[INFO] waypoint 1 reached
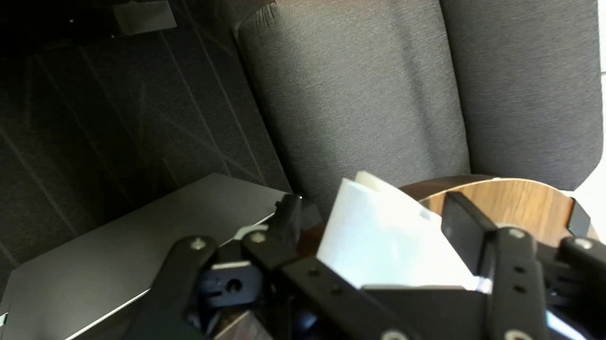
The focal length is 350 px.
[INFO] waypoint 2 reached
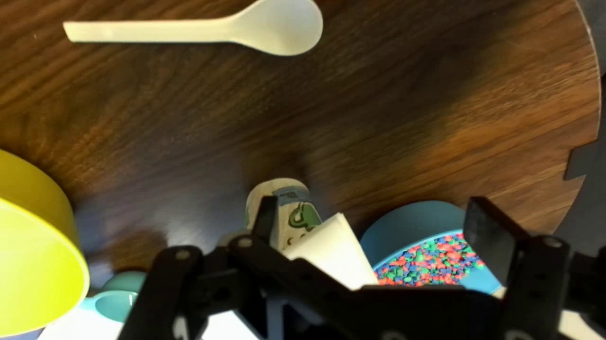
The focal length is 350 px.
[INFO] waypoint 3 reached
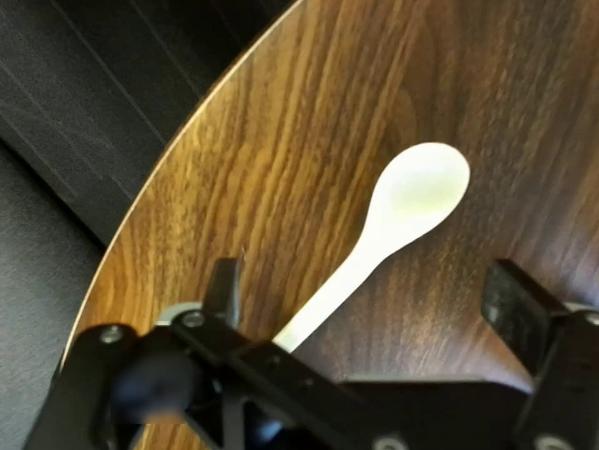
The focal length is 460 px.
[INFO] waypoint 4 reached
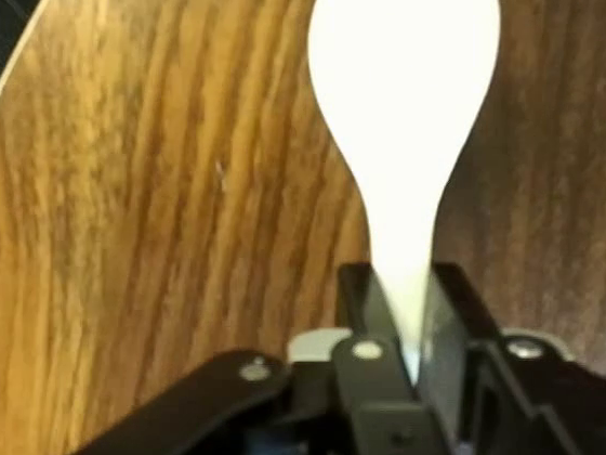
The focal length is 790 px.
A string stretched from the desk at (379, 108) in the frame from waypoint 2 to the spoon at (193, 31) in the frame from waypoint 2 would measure 0.14 meters.
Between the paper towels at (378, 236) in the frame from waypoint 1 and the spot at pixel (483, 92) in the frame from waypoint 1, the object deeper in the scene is the spot at pixel (483, 92) in the frame from waypoint 1.
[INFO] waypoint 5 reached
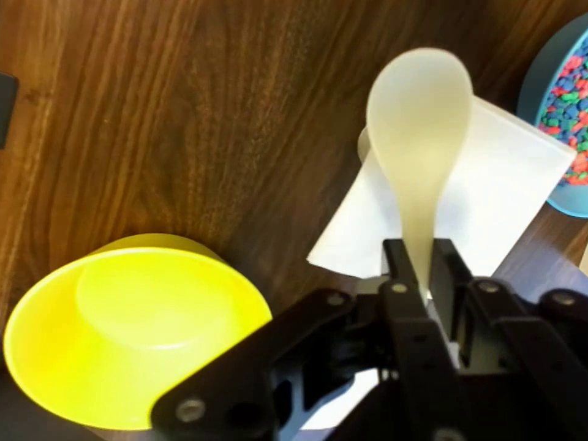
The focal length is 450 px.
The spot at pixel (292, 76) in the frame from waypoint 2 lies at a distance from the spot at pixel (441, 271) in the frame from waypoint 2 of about 0.29 meters.
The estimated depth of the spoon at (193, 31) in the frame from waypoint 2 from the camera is 0.21 meters.
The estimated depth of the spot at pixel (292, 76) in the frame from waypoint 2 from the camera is 0.24 meters.
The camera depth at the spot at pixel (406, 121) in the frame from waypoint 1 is 1.06 meters.
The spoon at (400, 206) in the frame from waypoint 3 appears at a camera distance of 0.20 meters.
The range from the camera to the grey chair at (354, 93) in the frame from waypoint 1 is 0.95 meters.
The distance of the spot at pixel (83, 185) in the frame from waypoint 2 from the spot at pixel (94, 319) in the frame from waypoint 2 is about 0.20 meters.
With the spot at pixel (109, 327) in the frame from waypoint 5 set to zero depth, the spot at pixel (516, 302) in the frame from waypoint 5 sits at -0.27 meters.
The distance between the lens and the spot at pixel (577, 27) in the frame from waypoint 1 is 0.97 meters.
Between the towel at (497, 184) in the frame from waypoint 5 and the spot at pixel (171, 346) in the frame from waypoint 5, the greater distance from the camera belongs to the spot at pixel (171, 346) in the frame from waypoint 5.
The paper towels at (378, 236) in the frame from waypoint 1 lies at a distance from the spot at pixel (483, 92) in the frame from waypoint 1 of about 1.20 meters.
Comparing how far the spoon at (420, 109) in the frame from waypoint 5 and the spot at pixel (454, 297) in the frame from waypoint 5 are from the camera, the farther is the spoon at (420, 109) in the frame from waypoint 5.
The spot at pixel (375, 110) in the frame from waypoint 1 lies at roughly 0.99 meters from the camera.
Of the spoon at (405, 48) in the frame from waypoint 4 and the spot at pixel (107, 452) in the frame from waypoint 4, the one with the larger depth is the spoon at (405, 48) in the frame from waypoint 4.
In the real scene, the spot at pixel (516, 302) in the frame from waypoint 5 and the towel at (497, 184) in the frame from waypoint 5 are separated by 0.16 meters, point to point.
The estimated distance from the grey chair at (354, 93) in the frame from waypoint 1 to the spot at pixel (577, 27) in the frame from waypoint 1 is 0.65 meters.
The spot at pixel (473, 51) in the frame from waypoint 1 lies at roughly 1.11 meters from the camera.
